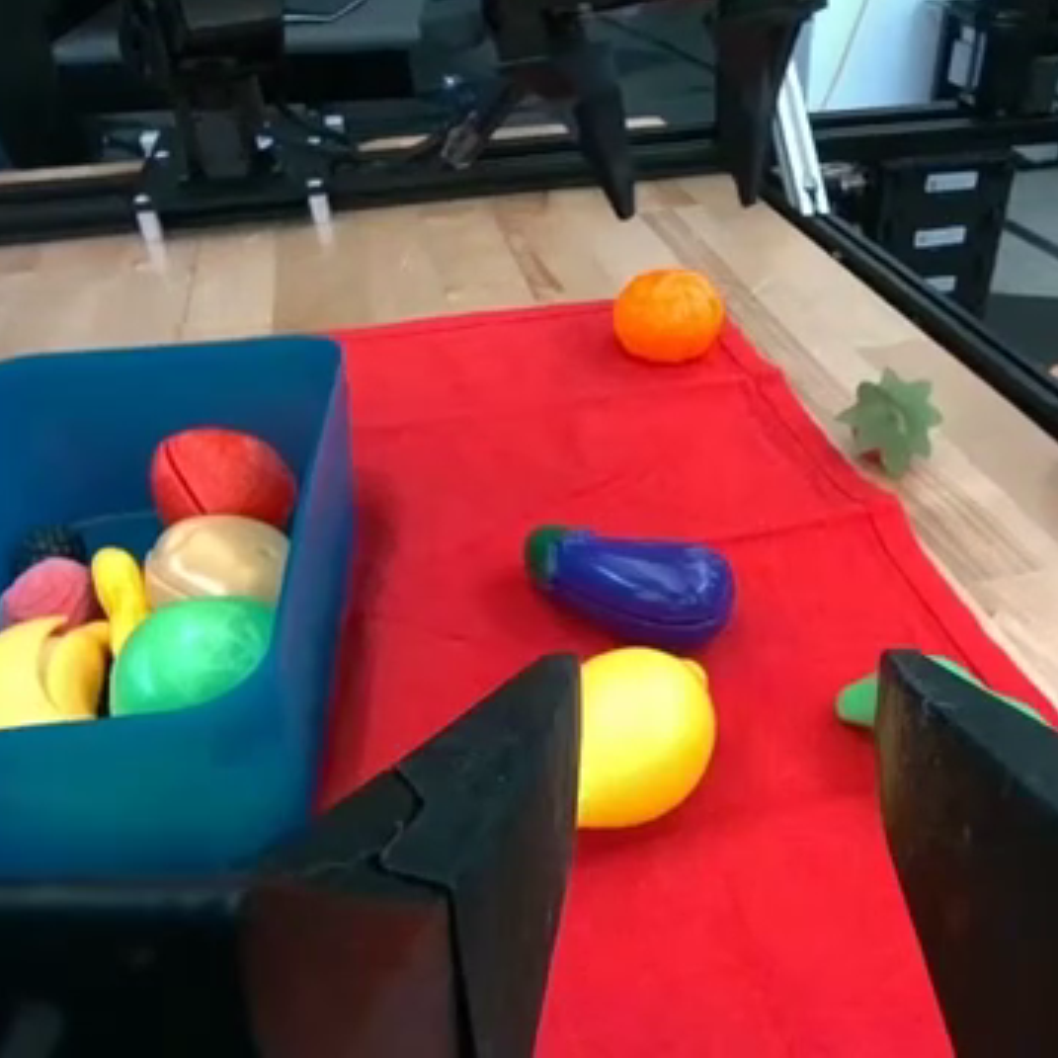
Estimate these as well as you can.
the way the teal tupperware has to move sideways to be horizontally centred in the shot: right.
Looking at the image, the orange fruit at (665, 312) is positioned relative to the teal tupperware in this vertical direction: up.
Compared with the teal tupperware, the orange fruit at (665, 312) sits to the right in the photo.
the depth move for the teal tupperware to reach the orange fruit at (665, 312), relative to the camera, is farther
